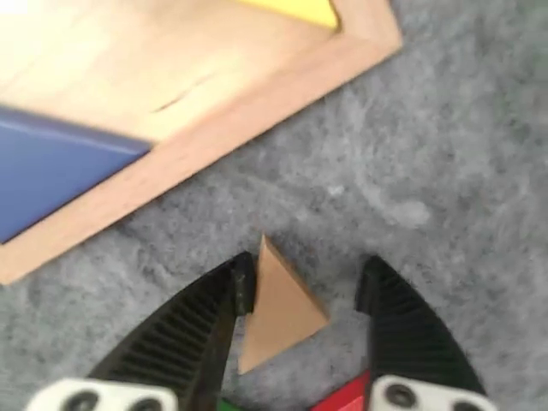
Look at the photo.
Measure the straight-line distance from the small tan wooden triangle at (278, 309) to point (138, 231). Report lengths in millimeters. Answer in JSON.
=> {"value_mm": 49}
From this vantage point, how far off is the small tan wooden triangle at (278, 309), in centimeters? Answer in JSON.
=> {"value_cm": 11.9}
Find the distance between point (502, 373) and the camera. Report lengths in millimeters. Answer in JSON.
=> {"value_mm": 148}
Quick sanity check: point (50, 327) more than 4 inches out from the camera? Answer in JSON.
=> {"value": true}
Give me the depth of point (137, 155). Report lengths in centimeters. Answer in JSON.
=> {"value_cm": 9.8}
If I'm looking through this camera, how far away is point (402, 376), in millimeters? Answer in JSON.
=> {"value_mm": 80}
